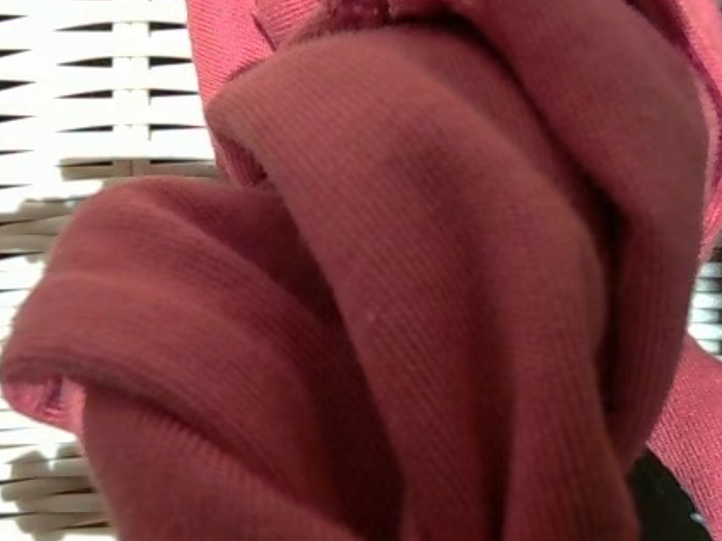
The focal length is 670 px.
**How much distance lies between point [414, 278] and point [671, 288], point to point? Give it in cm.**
2.9 cm

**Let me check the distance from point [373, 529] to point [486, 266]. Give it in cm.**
2.9 cm

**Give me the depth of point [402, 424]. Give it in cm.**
6.4 cm

